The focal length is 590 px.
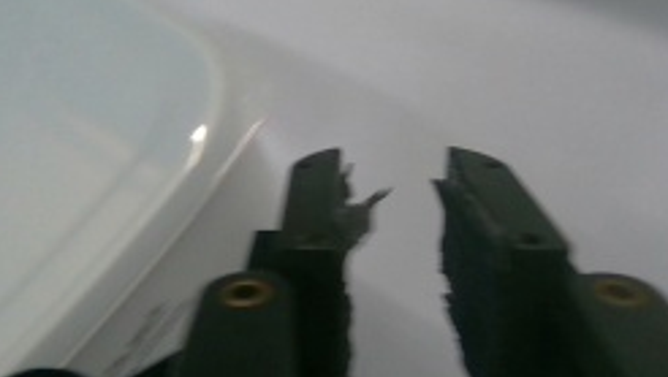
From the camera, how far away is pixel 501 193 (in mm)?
88

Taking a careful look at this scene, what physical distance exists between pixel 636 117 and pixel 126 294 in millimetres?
155

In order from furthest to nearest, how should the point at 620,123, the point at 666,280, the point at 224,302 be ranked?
the point at 620,123, the point at 666,280, the point at 224,302

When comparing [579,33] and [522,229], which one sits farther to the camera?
[579,33]

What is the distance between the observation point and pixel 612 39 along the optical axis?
18.0 cm

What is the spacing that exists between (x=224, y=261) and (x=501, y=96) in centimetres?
9.7

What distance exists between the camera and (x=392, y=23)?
0.203 m

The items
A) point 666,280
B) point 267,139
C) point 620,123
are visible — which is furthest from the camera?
point 267,139

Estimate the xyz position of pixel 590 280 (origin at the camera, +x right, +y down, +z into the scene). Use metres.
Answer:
(0.032, 0.011, 0.073)

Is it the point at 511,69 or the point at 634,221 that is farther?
the point at 511,69

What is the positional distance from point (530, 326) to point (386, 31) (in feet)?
0.474

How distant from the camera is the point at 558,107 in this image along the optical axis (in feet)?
0.568

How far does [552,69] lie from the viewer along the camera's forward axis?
0.180 metres

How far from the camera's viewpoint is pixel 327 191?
9.2cm

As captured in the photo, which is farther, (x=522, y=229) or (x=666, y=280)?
(x=666, y=280)

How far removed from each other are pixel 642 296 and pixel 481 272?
0.066ft

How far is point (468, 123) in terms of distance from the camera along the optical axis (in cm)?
17.7

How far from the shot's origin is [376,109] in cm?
18.7

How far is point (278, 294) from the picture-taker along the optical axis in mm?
72

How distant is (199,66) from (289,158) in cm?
5.4

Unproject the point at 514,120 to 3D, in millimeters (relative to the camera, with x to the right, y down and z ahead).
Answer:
(54, -20, 175)

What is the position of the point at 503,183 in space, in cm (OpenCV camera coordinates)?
(2.7, -0.1, 9.2)
